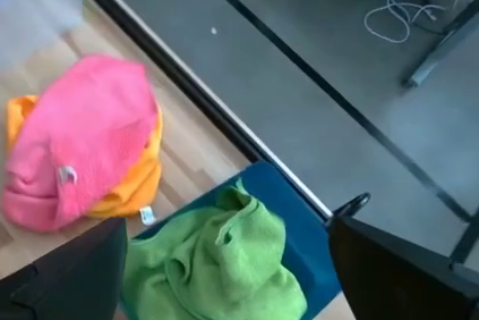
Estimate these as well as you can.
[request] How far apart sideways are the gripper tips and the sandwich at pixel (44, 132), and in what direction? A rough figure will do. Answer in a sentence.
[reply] The camera can't see the sandwich from here.
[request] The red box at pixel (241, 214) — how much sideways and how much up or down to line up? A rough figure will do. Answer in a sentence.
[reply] I can't answer that: there isn't a red box in the photo.
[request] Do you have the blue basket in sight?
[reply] yep
